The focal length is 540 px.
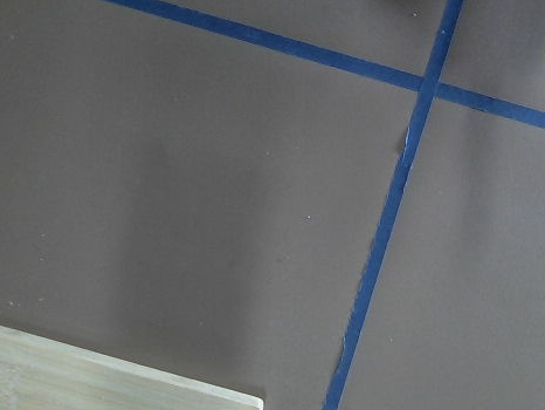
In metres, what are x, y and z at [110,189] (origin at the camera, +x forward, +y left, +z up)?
(0.379, 0.110, 0.011)

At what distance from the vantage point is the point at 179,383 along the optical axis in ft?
1.219

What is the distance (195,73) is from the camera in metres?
0.370

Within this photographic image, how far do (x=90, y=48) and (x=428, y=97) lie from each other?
228 mm

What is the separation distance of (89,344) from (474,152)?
296mm

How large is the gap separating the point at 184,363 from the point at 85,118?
18.1 centimetres

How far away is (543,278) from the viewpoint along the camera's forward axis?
0.356 metres

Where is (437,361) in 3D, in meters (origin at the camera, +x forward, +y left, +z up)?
(0.365, -0.115, -0.108)

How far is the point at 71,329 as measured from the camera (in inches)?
15.22

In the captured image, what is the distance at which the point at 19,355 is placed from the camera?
37.7 centimetres

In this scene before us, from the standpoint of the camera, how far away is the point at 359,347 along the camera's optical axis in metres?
0.370

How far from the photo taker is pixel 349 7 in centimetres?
35.8

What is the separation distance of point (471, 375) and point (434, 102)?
18.9 cm

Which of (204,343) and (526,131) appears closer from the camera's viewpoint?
(526,131)

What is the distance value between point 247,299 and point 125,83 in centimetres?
16.7

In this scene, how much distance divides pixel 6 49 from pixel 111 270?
0.537 feet

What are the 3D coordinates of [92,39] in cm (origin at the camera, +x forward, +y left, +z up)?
(37.5, 11.9, 11.0)

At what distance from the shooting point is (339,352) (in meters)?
0.371

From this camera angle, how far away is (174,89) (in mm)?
371

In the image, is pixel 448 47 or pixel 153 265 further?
pixel 153 265
